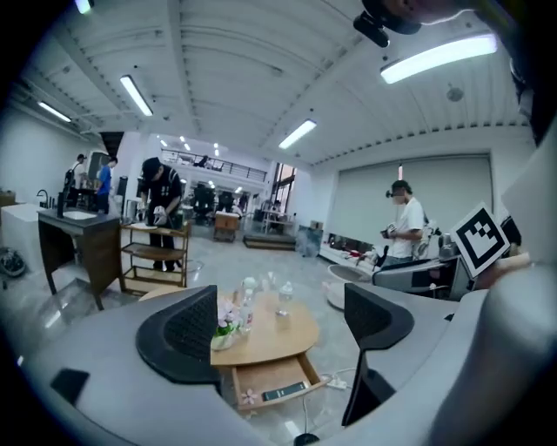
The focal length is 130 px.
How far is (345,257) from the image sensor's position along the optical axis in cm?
279.8

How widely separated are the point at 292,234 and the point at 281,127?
11.204 feet

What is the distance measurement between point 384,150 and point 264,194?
13.643 feet

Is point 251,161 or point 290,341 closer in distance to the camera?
point 290,341

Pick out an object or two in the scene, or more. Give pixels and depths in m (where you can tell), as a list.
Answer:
- table (269, 344): 0.463 m
- open drawer (274, 382)

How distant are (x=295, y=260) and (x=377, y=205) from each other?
2.242 meters

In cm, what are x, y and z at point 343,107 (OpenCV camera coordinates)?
(98.6, -182.8, 159.9)

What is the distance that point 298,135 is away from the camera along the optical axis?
218.8cm

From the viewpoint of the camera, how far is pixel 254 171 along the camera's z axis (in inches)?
197.71

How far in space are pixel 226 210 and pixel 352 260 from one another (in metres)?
3.833

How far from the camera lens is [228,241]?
3434 mm

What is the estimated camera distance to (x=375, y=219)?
250.4cm

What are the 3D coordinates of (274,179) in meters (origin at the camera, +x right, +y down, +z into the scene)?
(-0.278, -1.714, 5.121)

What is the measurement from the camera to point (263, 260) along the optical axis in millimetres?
2647

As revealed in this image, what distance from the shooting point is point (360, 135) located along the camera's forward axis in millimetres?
2158

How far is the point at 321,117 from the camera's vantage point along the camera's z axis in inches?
77.49

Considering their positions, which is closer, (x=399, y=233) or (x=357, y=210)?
(x=399, y=233)

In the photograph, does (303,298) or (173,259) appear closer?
(173,259)
